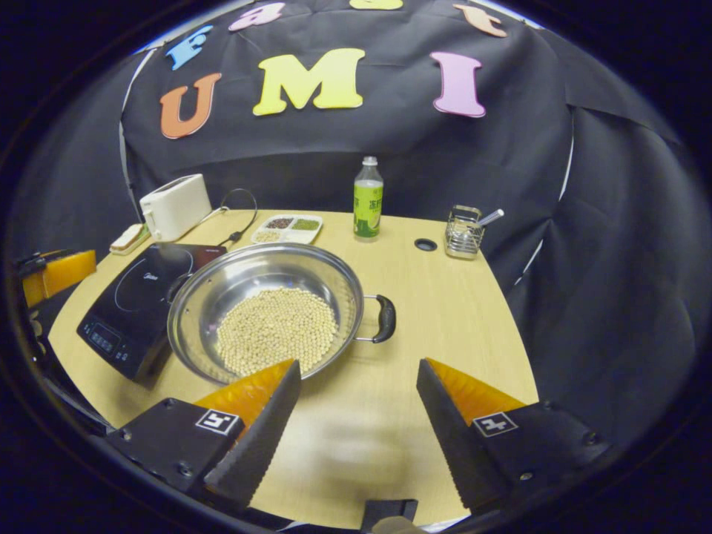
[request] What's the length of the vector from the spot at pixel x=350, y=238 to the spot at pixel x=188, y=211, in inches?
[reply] 19.5 in
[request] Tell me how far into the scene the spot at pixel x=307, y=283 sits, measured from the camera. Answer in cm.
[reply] 37.6 cm
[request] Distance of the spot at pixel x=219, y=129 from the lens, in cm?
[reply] 56.9 cm
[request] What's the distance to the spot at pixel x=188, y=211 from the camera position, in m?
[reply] 0.557 m
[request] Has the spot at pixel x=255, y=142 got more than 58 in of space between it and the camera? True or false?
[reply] false
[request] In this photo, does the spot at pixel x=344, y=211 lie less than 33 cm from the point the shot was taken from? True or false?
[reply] false
